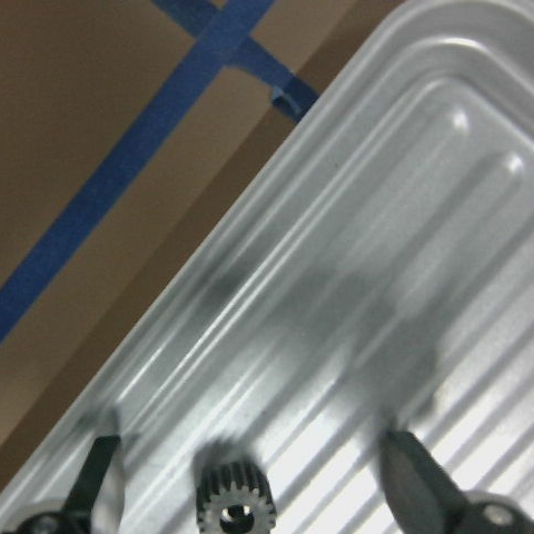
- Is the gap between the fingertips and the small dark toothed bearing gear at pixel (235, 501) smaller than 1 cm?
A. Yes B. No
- B. No
